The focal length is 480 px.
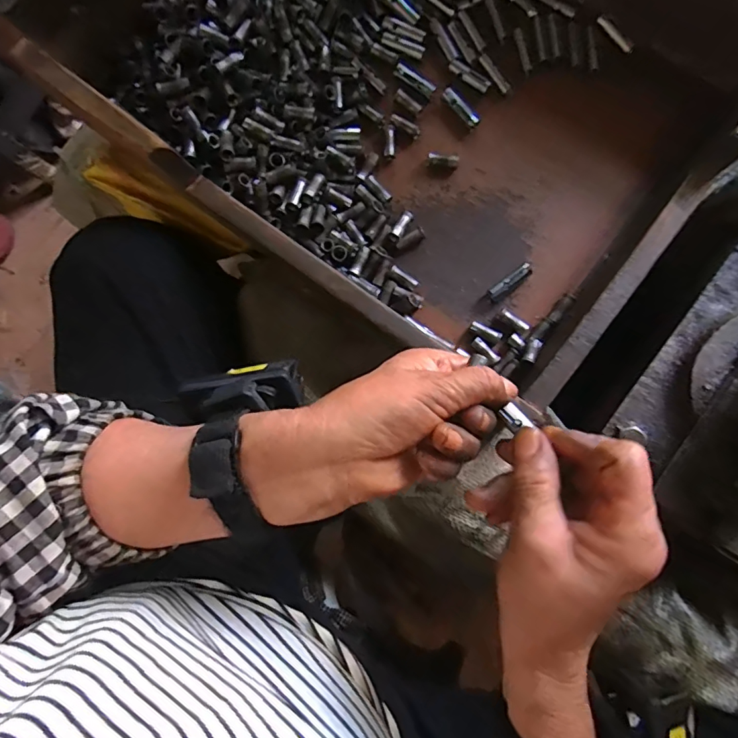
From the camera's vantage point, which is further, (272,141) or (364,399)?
(272,141)

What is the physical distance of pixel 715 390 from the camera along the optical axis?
326 millimetres

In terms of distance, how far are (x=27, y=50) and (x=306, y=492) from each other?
0.360m

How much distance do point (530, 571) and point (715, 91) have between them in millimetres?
387

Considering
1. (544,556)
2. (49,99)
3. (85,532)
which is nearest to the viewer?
(544,556)

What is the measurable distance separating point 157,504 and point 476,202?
326 mm

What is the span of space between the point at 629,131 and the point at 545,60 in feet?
0.289

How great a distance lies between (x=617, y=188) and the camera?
383mm

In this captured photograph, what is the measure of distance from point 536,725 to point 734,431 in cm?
21.3

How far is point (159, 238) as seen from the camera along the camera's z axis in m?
0.397

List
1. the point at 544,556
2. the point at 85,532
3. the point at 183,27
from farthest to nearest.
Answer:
1. the point at 183,27
2. the point at 85,532
3. the point at 544,556

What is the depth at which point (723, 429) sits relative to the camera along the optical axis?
309 millimetres

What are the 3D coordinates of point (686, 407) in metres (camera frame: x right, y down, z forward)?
(0.221, 0.027, 0.334)

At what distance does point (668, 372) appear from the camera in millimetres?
345

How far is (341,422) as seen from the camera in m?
0.233

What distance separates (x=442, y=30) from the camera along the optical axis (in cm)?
39.0

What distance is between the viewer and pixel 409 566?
2.483 feet

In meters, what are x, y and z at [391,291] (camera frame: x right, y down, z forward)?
(0.018, -0.063, 0.388)

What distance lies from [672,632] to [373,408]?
0.979 ft

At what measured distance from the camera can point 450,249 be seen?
0.401m

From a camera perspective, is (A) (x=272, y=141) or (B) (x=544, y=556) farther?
(A) (x=272, y=141)

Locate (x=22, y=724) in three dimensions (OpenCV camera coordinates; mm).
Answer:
(-131, 135, 182)

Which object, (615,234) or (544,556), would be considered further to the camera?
(615,234)
